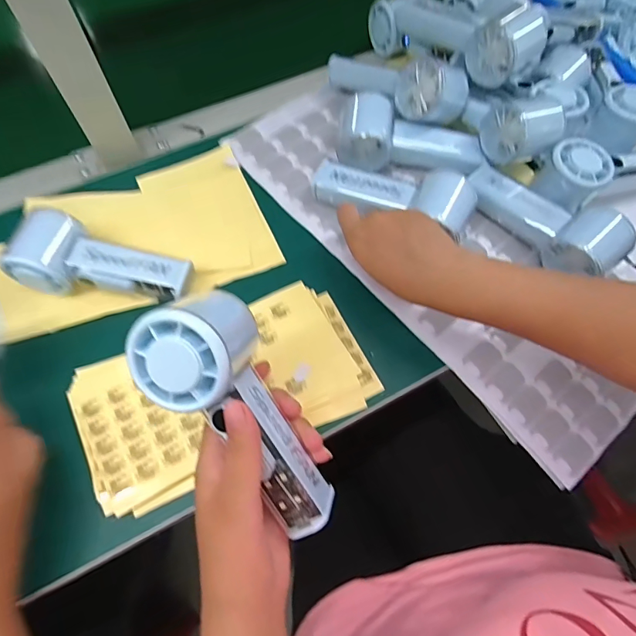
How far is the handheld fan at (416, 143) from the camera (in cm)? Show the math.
Edge pixels: (340, 121), (482, 162)
Actual size: about 15.4 cm
Apparent size = sqrt((482 - 340)^2 + (162 - 121)^2) = 148 px
Focal length: about 430 px
Depth = focal length * actual size / apparent size = 430 * 15.4 / 148 = 44.7 cm
